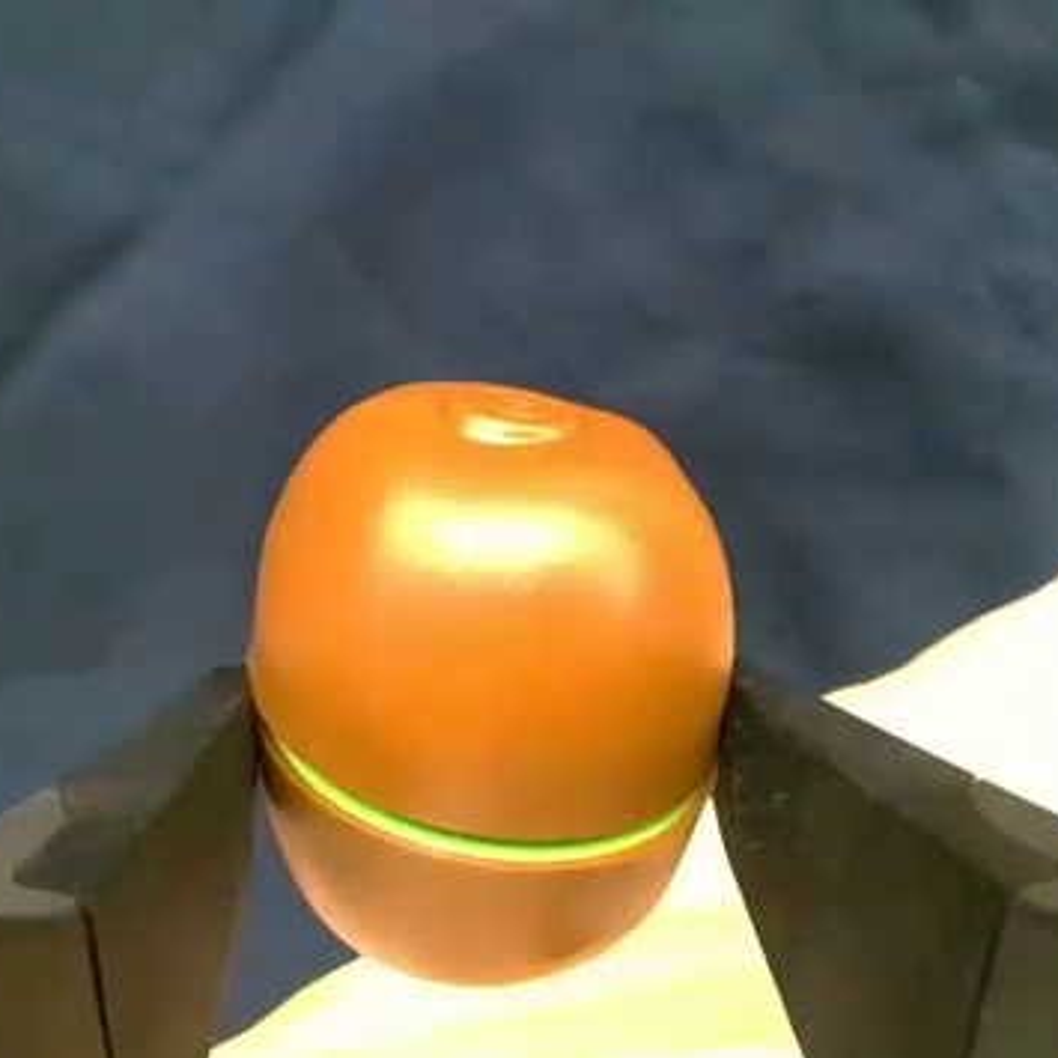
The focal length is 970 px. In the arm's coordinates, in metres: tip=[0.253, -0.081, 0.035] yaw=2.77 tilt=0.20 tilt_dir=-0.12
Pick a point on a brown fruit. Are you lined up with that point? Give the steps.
Brown fruit: at (493, 672)
Where the gripper would land: (498, 702)
Gap right in the image ≈ 0.001 m
Gap up in the image ≈ 0.017 m
Image right, in the arm's axes = (cos(yaw), sin(yaw)) = (cos(2.77), sin(2.77)) = (-0.932, 0.363)
Image up, in the arm's axes = (-sin(yaw), cos(yaw)) = (-0.363, -0.932)
Move = gap right × image right + gap up × image up = 0.001 × (-0.932, 0.363) + 0.017 × (-0.363, -0.932) = (-0.007, -0.015) m
Target = tip + move = (0.253, -0.081) + (-0.007, -0.015) = (0.246, -0.096) m
Distance to move = √((-0.007)² + (-0.015)²) = 0.017 m
Lined up (within 0.02 m)? 0.017 < 0.02, so yes
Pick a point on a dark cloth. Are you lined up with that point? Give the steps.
Dark cloth: at (323, 269)
Where the gripper would land: (498, 702)
Gap right in the image ≈ -0.029 m
Gap up in the image ≈ 0.042 m
Image right, in the arm's axes = (cos(yaw), sin(yaw)) = (cos(2.77), sin(2.77)) = (-0.932, 0.363)
Image up, in the arm's axes = (-sin(yaw), cos(yaw)) = (-0.363, -0.932)
Move = gap right × image right + gap up × image up = -0.029 × (-0.932, 0.363) + 0.042 × (-0.363, -0.932) = (0.012, -0.050) m
Target = tip + move = (0.253, -0.081) + (0.012, -0.050) = (0.265, -0.131) m
Distance to move = √(0.012² + (-0.050)²) = 0.051 m
Lined up (within 0.02 m)? 0.051 ≥ 0.02, so no
